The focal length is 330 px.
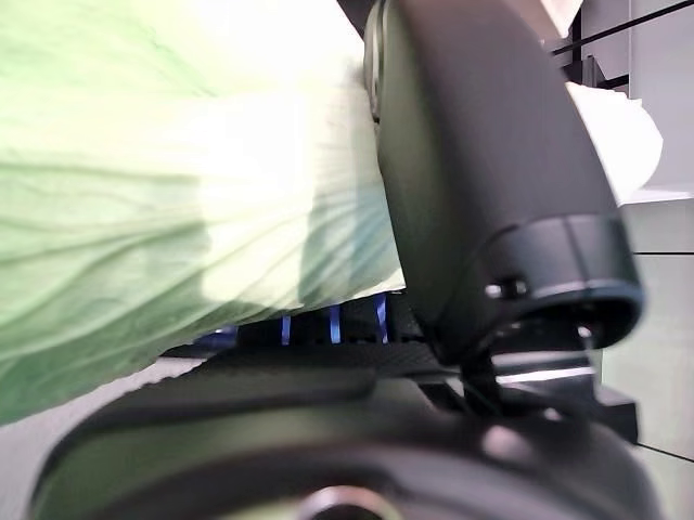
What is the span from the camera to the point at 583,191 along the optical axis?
2.06 inches

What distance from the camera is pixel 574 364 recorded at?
53 mm

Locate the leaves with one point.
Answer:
(162, 217)

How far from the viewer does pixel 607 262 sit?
0.049 meters

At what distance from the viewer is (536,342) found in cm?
5.4

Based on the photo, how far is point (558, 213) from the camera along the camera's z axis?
2.00 inches

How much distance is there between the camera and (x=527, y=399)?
0.052 metres

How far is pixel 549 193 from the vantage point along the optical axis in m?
0.052

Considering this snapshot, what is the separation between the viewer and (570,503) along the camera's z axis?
0.039 meters
